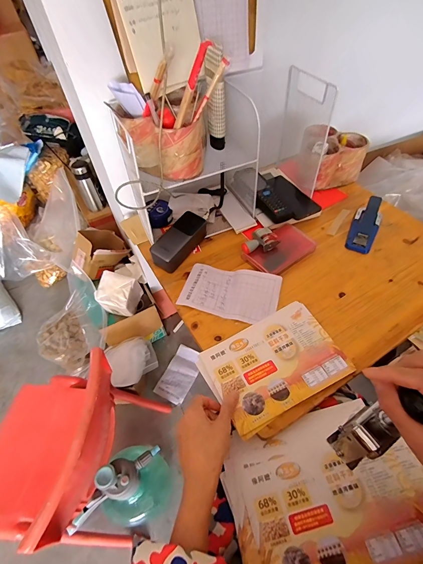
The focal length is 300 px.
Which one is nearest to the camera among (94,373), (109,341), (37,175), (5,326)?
(94,373)

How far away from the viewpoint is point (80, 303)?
89.8cm

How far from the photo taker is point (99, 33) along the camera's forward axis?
462 millimetres

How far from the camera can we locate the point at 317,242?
2.029ft

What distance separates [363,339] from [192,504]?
0.359m

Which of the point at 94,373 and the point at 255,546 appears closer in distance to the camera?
the point at 255,546

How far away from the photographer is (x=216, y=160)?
687 mm

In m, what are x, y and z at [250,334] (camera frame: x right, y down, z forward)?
(0.067, 0.089, 0.504)

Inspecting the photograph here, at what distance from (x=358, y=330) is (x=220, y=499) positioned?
1.114 feet

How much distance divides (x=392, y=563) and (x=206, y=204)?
0.664m

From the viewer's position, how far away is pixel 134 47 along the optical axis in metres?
0.440

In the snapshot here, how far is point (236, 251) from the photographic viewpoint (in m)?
0.618

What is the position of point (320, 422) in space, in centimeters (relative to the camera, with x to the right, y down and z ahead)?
(16.2, 21.0, 44.0)

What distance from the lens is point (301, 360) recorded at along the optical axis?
1.558 feet

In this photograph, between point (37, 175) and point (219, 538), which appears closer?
point (219, 538)

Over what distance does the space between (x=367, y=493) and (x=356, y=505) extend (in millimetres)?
20

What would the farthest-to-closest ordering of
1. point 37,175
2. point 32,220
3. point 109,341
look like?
point 32,220, point 37,175, point 109,341

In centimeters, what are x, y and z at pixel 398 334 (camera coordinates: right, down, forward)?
(31.6, 8.8, 49.8)

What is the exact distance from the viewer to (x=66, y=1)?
43.3cm

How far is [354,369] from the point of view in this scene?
18.12 inches

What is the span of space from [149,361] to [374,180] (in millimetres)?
1045

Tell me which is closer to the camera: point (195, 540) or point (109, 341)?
point (195, 540)

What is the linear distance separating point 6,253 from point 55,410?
2.414ft
